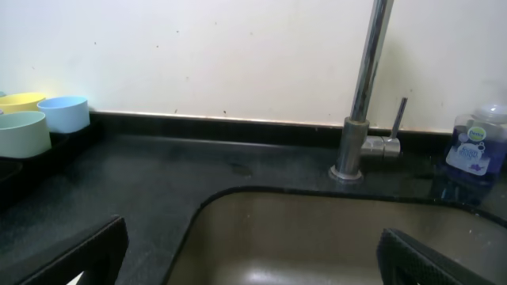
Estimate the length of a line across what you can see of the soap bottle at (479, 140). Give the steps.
True size ≈ 13.5 cm
Edge pixels: (467, 184), (489, 105)
Size in pixels = √((489 − 467)² + (184 − 105)²) = 82 px
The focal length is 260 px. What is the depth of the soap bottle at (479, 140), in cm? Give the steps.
Distance = focal length × true size / size in pixels = 260 × 13.5 / 82 = 42.8 cm
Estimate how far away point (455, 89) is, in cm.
47.9
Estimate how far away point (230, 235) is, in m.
0.431
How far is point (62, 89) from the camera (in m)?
0.531
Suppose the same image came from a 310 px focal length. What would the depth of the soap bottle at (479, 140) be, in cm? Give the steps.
Distance = focal length × true size / size in pixels = 310 × 13.5 / 82 = 51.0 cm
